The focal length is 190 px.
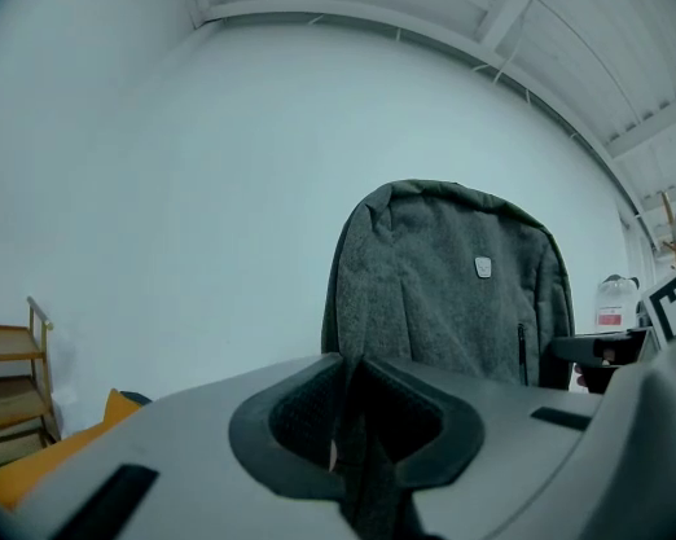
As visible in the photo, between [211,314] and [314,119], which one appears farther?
[314,119]

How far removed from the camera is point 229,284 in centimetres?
50.6

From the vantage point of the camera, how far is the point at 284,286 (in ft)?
1.691

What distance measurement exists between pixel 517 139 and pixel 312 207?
1172mm

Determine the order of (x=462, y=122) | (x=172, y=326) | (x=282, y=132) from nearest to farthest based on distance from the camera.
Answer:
(x=172, y=326) < (x=282, y=132) < (x=462, y=122)

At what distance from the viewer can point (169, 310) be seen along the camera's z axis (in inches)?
19.02

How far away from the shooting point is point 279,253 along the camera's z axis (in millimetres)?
526

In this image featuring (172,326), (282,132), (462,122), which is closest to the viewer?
(172,326)

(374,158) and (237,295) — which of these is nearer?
(237,295)

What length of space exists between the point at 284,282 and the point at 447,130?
0.874 m

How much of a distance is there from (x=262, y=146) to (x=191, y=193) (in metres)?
0.282

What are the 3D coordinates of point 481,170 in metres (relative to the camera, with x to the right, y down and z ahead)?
(0.579, -0.398, 0.619)

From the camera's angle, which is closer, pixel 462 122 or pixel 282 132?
pixel 282 132

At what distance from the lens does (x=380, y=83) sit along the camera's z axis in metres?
0.649

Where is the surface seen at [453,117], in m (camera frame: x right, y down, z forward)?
(0.524, -0.692, 0.653)

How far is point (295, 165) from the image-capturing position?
56.4cm

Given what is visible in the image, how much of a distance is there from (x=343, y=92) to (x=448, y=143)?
1.579 ft

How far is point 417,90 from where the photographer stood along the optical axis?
66.2 cm

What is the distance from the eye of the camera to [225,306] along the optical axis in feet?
1.635

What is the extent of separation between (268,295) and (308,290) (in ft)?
0.356

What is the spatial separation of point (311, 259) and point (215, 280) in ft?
0.912

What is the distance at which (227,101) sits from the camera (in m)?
0.587

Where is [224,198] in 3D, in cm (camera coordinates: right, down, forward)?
(-35.1, -21.4, 53.6)
